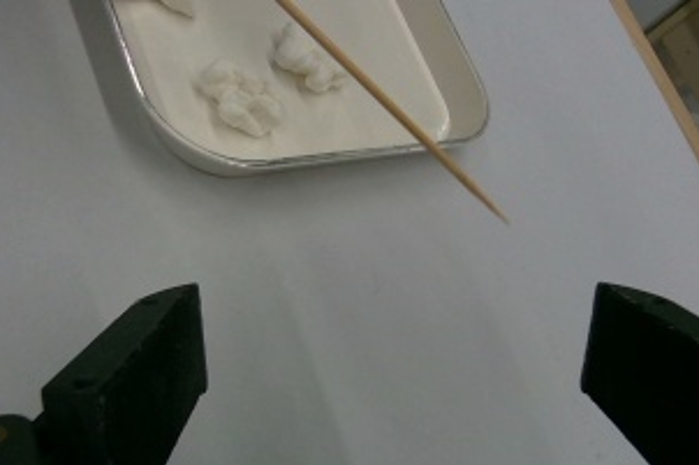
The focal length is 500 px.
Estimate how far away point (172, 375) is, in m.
0.078
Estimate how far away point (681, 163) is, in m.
0.343
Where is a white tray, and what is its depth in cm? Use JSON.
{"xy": [394, 33], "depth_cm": 23.3}
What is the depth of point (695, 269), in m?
0.300
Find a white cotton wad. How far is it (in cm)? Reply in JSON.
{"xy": [304, 58], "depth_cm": 18.5}
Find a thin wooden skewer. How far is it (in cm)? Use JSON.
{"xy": [436, 153], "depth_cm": 19.7}
